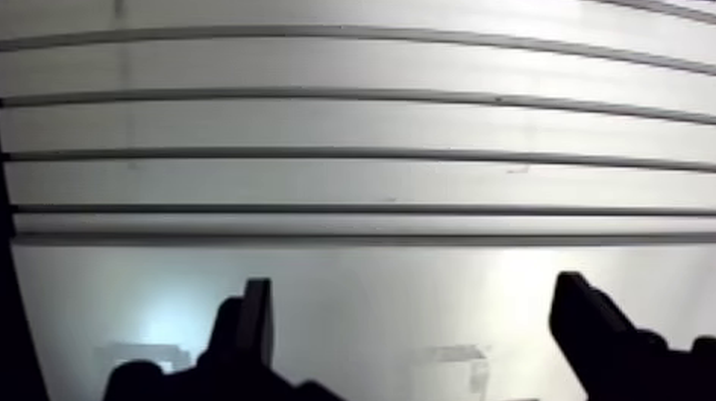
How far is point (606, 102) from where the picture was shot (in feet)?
1.61

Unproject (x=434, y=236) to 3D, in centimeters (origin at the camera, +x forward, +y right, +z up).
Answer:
(52.1, 6.9, -3.2)

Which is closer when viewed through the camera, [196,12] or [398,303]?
[196,12]

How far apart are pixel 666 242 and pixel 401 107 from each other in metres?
0.32

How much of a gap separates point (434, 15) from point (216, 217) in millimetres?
249

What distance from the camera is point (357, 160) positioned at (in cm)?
48.6

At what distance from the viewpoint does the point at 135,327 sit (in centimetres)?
50.6

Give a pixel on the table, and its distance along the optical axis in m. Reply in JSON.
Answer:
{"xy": [355, 160], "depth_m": 0.485}

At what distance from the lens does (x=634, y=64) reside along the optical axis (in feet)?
1.57

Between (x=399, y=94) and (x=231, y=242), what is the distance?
189 mm

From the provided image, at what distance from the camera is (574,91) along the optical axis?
483 mm

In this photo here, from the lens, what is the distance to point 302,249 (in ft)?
1.63

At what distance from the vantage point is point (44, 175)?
1.501 ft

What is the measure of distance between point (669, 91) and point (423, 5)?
255mm

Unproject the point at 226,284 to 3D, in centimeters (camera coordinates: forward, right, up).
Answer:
(50.1, -11.5, -7.4)

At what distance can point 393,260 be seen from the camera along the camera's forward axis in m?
0.52

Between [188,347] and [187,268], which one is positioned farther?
[188,347]

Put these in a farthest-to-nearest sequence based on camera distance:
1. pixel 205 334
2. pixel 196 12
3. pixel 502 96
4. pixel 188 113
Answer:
pixel 205 334, pixel 502 96, pixel 188 113, pixel 196 12
